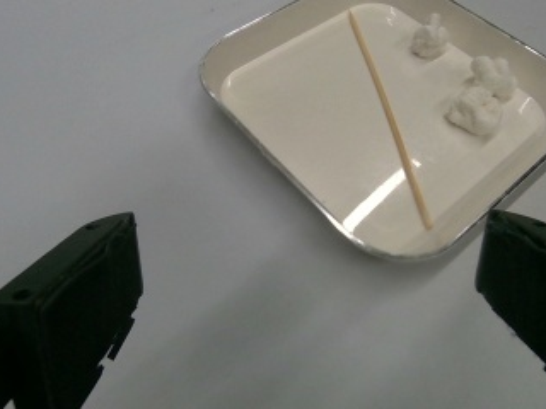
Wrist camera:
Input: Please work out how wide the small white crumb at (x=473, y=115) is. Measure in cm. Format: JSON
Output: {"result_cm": 2}
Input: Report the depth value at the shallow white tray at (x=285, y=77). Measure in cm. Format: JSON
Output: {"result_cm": 21}
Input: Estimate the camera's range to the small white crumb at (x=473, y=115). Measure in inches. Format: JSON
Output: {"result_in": 7}
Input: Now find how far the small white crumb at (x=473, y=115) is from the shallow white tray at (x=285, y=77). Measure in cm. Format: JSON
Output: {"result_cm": 10}
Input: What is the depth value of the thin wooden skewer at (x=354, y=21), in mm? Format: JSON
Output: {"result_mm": 227}
